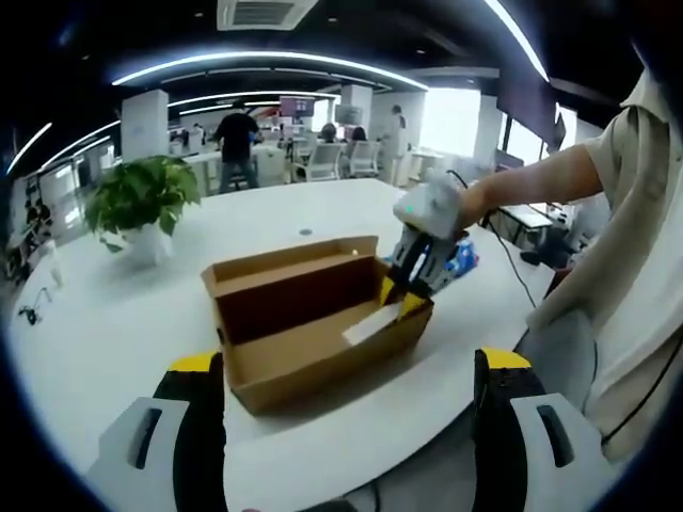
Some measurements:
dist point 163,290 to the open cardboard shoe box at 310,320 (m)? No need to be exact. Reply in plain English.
The real-world distance between point 163,290 and the open cardboard shoe box at 310,320 is approximately 0.4 meters.
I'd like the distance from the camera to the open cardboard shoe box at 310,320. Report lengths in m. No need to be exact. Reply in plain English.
The distance between the lens and the open cardboard shoe box at 310,320 is 0.4 meters.
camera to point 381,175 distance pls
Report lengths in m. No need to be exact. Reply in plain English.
The depth of point 381,175 is 3.7 meters.
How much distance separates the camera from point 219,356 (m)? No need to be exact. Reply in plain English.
Relative to the camera, point 219,356 sits at a depth of 0.1 meters.
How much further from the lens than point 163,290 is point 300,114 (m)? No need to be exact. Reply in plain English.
Subtracting the depth of point 163,290 from that of point 300,114 gives 2.5 meters.
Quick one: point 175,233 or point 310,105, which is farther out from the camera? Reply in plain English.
Measured from the camera, the farther of point 310,105 and point 175,233 is point 310,105.
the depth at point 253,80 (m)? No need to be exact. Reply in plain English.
The camera sees point 253,80 at a depth of 4.3 meters.
